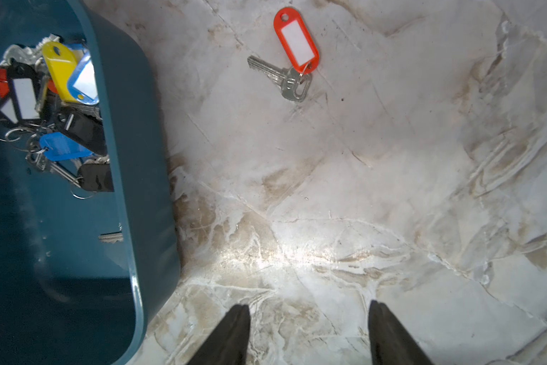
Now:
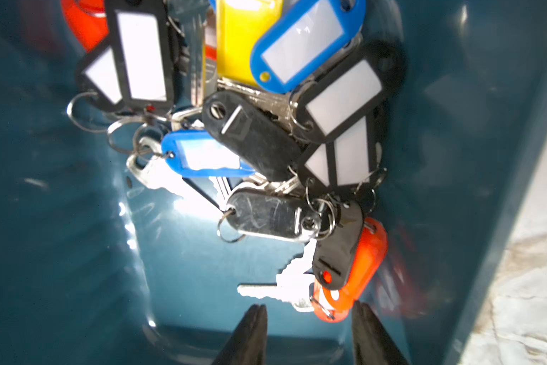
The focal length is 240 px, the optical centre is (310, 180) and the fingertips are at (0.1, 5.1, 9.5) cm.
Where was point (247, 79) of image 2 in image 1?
[72, 99]
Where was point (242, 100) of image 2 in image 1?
[74, 111]
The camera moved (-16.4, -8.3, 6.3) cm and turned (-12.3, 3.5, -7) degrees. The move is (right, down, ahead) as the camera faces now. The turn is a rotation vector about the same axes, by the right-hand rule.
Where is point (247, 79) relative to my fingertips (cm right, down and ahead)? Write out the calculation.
Match in image 1: (72, 99)
Lens distortion: small
Corrected for the turn = (72, 99) rotated by (12.3, -3.5, 7) degrees = (25, -9)
Parallax in x = 25 − 247 = -222 px
Pixels from centre = 25 − 310 = -285 px
Depth = (focal length × move right − pixels from centre × move ahead) ÷ parallax = (240 × (-16.4) − (-285) × 6.3) ÷ (-222) = (-3936 − (-1795.5)) ÷ (-222) = -2140.5 ÷ (-222) = 9.6 cm
Right of the camera ≈ -2.5 cm
Down from the camera ≈ -3.8 cm
Offset = (right, down, depth) − fingertips = (-2.5, -3.8, 9.6) − (0.1, 5.1, 9.5) = (-2.6, -8.9, 0.1) cm
Is that point where the fingertips would close? no
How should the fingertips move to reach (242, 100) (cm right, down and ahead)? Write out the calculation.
Match in image 1: (74, 111)
Lens distortion: small
Corrected for the turn = (74, 111) rotated by (12.3, -3.5, 7) degrees = (30, 7)
Parallax in x = 30 − 242 = -212 px
Pixels from centre = 30 − 310 = -280 px
Depth = (focal length × move right − pixels from centre × move ahead) ÷ parallax = (240 × (-16.4) − (-280) × 6.3) ÷ (-212) = (-3936 − (-1764)) ÷ (-212) = -2172 ÷ (-212) = 10.2 cm
Right of the camera ≈ -2.9 cm
Down from the camera ≈ -3.2 cm
Offset = (right, down, depth) − fingertips = (-2.9, -3.2, 10.2) − (0.1, 5.1, 9.5) = (-3.0, -8.3, 0.7) cm
Is that point where the fingertips would close? no
